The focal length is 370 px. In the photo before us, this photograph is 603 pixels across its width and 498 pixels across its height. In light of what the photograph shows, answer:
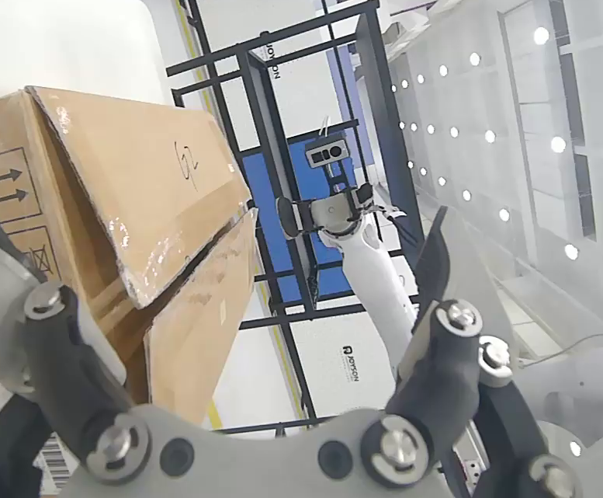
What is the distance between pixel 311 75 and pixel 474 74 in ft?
12.751

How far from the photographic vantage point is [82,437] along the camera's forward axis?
6.8cm

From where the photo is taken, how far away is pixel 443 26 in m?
5.735

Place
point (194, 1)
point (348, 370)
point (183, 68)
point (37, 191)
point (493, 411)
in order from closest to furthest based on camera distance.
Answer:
point (493, 411) → point (37, 191) → point (183, 68) → point (194, 1) → point (348, 370)

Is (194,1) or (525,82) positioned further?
(525,82)

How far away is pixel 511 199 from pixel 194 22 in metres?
5.059

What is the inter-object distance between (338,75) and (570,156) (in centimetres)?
342.5

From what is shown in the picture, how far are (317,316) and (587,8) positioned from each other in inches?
193.21

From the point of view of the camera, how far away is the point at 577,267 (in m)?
5.031

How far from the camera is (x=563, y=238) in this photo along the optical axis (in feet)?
16.821

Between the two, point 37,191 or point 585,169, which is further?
point 585,169

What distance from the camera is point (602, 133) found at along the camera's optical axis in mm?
4162

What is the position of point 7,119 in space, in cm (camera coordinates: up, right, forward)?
(5.4, -12.6, 13.8)

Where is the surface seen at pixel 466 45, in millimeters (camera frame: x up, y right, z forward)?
(3068, 2539, 5486)

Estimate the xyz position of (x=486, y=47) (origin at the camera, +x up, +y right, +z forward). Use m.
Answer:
(2.834, 2.659, 5.145)

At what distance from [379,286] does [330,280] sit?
8.479 feet

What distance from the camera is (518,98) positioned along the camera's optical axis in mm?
5025

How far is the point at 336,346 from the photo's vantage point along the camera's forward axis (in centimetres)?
362.5

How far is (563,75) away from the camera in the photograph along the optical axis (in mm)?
4349

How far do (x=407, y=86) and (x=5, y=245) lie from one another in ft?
24.259

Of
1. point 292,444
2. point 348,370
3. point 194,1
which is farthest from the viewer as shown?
point 348,370

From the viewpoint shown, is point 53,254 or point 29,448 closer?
point 29,448

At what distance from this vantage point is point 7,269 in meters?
0.082
